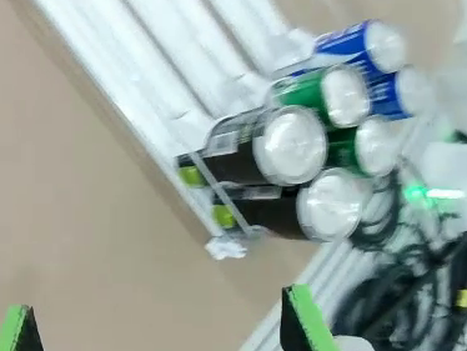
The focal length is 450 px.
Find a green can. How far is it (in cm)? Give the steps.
Position in the image: (362, 150)
Edge pixels: (362, 121), (362, 174)
Apparent size = 174 - 121 = 53 px
Physical size ~ 4.2 cm
Distance from the camera = focal length * physical size / apparent size = 450 * 4.2 / 53 = 35.7 cm
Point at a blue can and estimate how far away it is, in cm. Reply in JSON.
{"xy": [370, 45], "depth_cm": 34.9}
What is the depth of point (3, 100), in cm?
35.6
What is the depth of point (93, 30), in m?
0.38
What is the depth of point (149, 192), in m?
0.41
